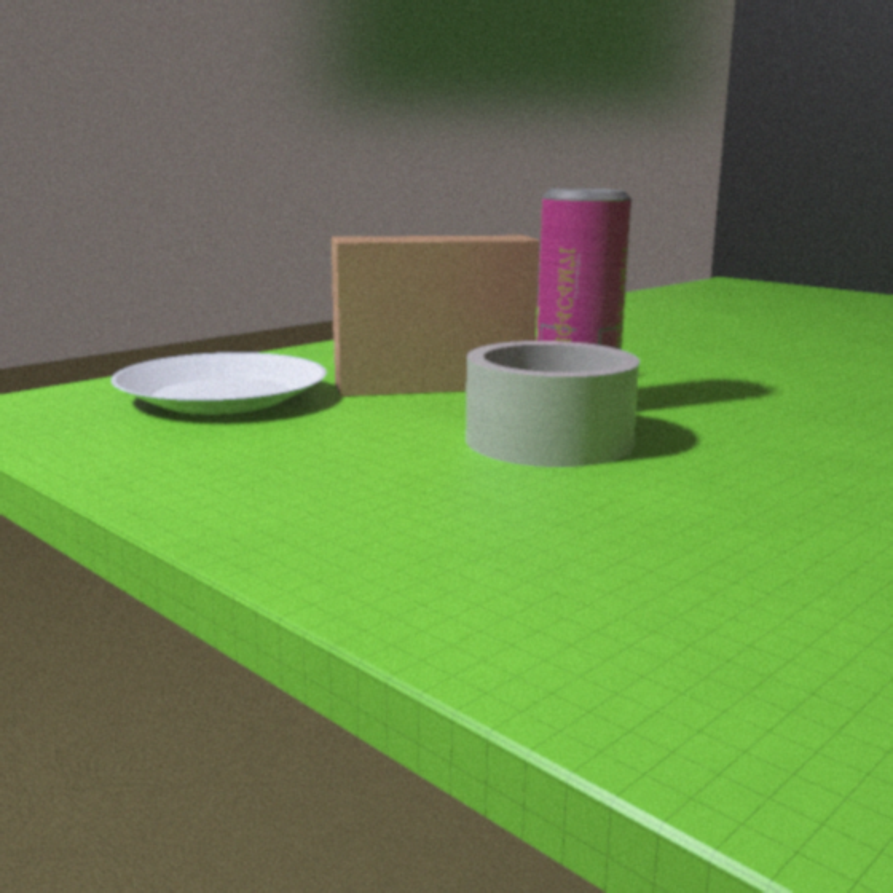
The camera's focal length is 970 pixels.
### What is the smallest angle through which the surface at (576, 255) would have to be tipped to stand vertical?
0°

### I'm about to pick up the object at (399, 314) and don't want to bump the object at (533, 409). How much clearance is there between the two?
0.074 m

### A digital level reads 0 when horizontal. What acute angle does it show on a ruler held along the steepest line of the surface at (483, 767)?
90°

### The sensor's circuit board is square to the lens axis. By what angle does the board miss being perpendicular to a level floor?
17°

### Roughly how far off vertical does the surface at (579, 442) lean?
0°

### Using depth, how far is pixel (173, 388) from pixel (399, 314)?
0.158 m

